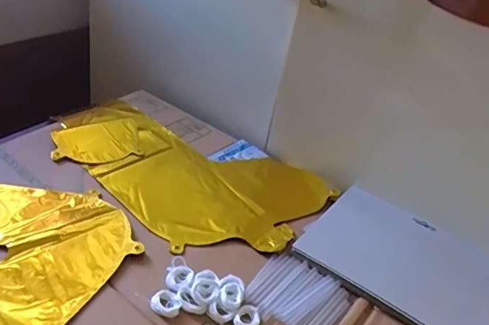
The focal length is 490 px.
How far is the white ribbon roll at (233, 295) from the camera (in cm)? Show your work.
Endpoints: (231, 274), (231, 311)
Physical size ≈ 3.6 cm
Size in pixels = 311 − 274 = 37 px
Depth = focal length × physical size / size in pixels = 490 × 3.6 / 37 = 47.7 cm
